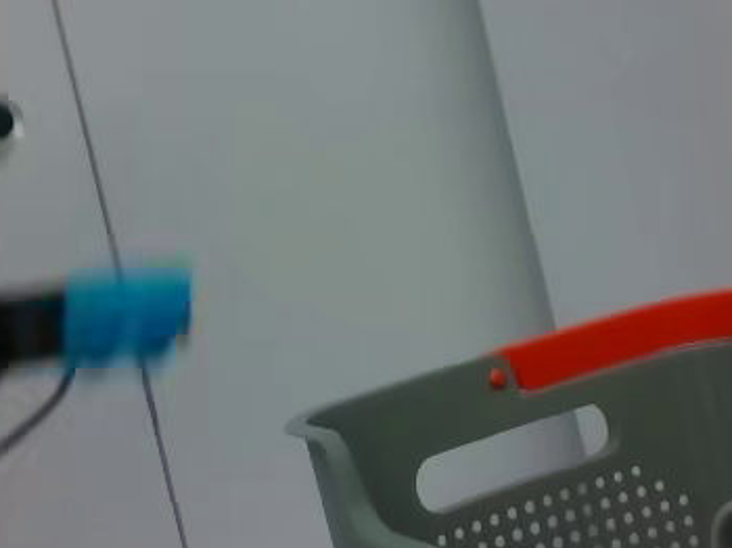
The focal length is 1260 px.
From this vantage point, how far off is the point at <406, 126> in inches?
38.6

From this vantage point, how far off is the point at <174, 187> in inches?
35.4

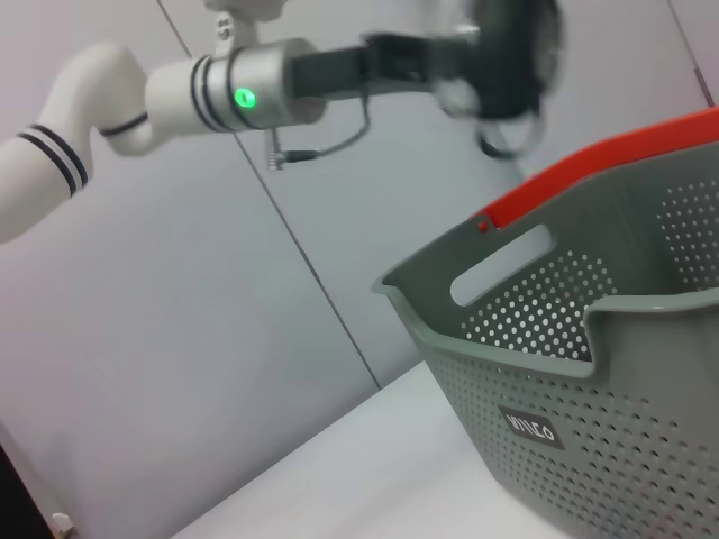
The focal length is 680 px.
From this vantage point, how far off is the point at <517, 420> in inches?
16.6

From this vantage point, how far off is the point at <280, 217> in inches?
34.4

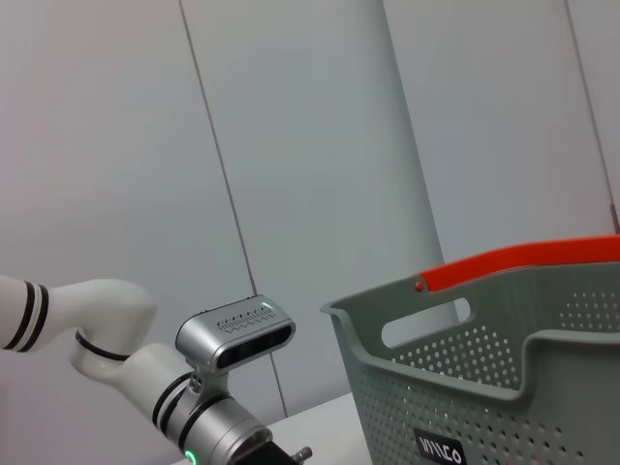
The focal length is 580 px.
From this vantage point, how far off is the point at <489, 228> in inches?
32.2

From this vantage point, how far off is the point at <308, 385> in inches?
35.8

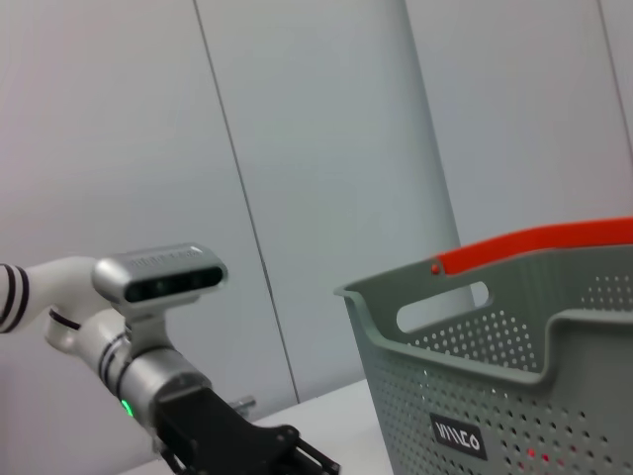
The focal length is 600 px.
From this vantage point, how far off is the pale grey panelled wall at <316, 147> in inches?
36.1

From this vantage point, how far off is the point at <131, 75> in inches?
32.4

